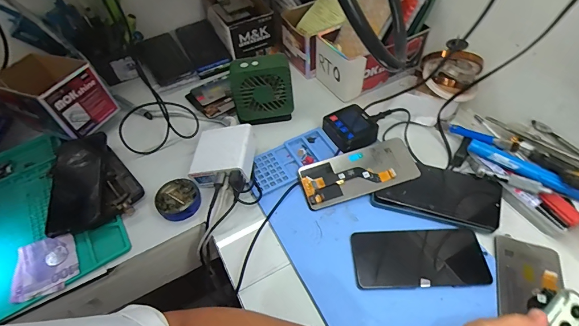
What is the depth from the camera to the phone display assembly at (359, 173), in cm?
47.8
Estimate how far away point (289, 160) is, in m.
0.509
